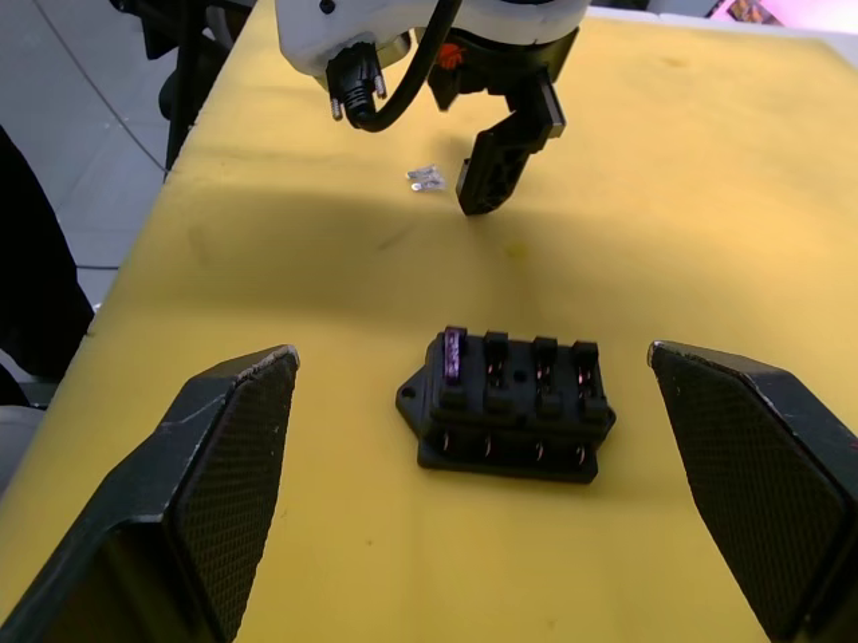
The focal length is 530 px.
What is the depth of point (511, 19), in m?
0.20
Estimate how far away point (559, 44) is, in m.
0.22
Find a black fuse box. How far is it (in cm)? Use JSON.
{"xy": [499, 405], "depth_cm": 16.8}
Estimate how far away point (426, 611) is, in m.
0.15
